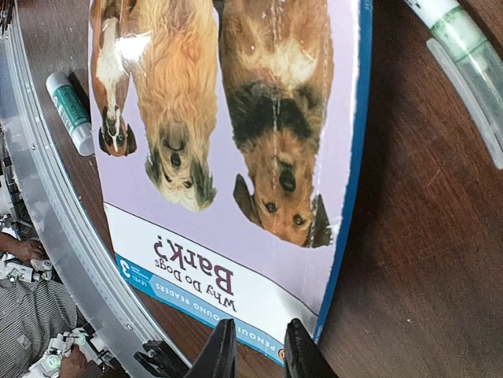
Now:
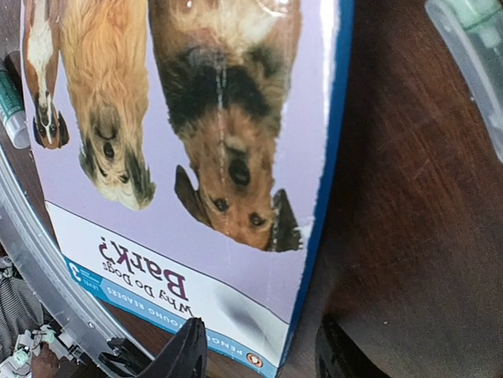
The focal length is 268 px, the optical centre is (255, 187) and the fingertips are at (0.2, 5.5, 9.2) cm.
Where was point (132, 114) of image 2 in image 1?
[200, 130]
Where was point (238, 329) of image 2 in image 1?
[274, 324]
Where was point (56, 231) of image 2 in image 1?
[111, 232]
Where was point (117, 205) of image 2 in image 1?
[178, 207]
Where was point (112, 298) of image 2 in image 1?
[159, 294]
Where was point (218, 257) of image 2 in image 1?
[265, 253]
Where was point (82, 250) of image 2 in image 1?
[136, 248]
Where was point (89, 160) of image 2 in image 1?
[156, 167]
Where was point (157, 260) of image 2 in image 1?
[210, 257]
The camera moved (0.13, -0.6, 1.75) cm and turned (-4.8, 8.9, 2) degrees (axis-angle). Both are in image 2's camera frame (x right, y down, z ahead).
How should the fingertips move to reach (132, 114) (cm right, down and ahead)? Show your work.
In image 1: (200, 130)
Lens distortion: too large to triangulate
Estimated depth ≈ 7.5 cm
Right of the camera ≈ -3.8 cm
Down from the camera ≈ -2.3 cm
From the fingertips = (right, down, depth) - fingertips = (-3.8, -2.3, 7.5) - (0.2, 5.5, 9.2) = (-4.0, -7.8, -1.7) cm
Between the fingers? no
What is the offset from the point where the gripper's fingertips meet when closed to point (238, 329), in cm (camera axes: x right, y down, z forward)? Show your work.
In image 1: (274, 324)
Lens distortion: significant, but it mostly cancels in the depth
Corrected for the turn = (274, 324) rotated by (4.8, -8.9, -2) degrees = (237, 297)
Disparity in y = 297 - 329 = -32 px
Pixels from centre = 297 - 187 = 110 px
Depth = (focal length * move down - pixels from centre * move ahead) / disparity = (268 * (-0.6) - 110 * 1.75) / (-32) = (-160.8 - 192.5) / (-32) = -353.3 / (-32) = 11.0 cm
Right of the camera ≈ -0.8 cm
Down from the camera ≈ 6.5 cm
From the fingertips = (right, down, depth) - fingertips = (-0.8, 6.5, 11.0) - (0.2, 5.5, 9.2) = (-1.0, 1.0, 1.8) cm
Between the fingers? maybe
